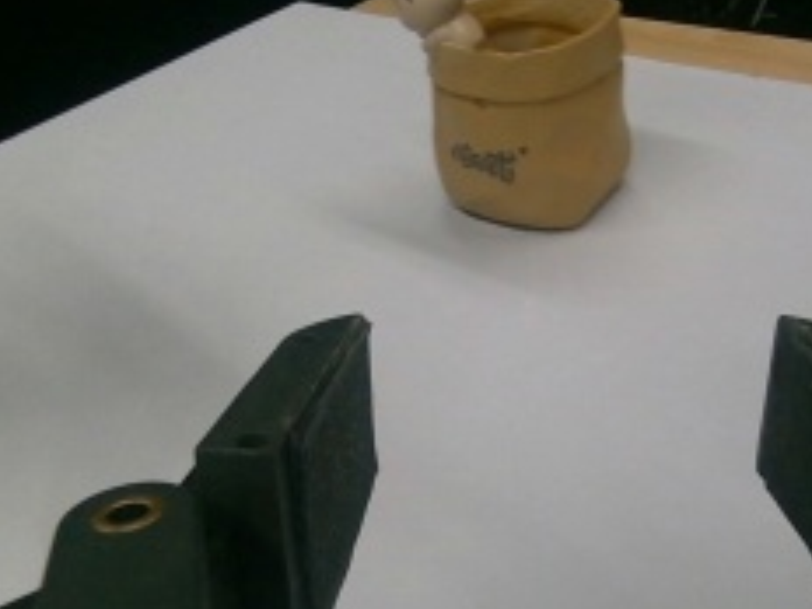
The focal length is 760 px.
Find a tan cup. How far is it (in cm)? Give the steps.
Pixel: (530, 92)
Opposite edges: (437, 111), (622, 103)
Span in the image = sqrt((622 - 437)**2 + (111 - 103)**2) = 185 px
Actual span ~ 7.3 cm
Distance from the camera = focal length * actual span / span in the image = 760 * 7.3 / 185 = 30.0 cm
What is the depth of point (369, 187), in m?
0.373
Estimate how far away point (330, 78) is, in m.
0.486
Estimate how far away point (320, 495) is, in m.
0.079
